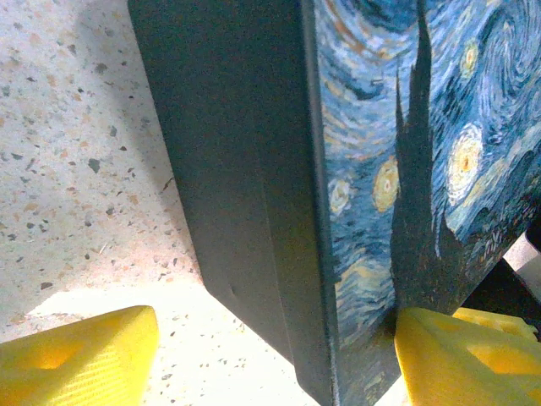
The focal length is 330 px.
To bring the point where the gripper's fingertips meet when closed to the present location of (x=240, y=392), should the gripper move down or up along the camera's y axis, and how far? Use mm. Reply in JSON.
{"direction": "down", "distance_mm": 64}

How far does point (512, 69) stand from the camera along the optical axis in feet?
0.328

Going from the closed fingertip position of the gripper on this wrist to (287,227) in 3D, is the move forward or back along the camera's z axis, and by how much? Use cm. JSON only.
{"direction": "back", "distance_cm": 2.4}

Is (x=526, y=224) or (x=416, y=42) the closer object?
(x=416, y=42)

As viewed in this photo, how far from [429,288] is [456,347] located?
1.43 inches

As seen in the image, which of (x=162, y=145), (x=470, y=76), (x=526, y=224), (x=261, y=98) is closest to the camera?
(x=261, y=98)

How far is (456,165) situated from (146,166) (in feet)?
0.315

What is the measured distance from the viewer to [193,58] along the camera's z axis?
0.075 m

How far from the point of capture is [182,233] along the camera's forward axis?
12.6cm

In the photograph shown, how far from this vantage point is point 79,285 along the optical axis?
0.107m

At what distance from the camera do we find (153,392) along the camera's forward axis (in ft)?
0.443

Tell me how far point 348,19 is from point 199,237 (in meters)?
0.088

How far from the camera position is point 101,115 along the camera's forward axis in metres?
0.099

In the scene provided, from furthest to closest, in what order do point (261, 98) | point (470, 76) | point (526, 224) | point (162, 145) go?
point (526, 224), point (162, 145), point (470, 76), point (261, 98)

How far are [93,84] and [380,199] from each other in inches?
3.41

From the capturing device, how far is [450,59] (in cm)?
7.5

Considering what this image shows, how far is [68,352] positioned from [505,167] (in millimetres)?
145

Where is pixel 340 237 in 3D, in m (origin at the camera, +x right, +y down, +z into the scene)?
(0.014, 0.007, 0.065)

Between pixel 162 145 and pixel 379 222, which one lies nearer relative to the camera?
pixel 379 222

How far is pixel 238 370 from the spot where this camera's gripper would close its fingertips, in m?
0.089

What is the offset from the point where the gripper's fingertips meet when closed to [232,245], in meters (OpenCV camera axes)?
(-0.013, -0.021, 0.005)

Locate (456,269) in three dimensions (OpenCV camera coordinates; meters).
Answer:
(0.063, 0.023, 0.111)

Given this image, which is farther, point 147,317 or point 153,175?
point 153,175

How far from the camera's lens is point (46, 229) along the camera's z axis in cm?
9.7

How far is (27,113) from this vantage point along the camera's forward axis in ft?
0.288

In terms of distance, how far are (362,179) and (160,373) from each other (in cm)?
12.1

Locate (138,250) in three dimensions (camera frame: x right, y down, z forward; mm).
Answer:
(-47, 17, 117)
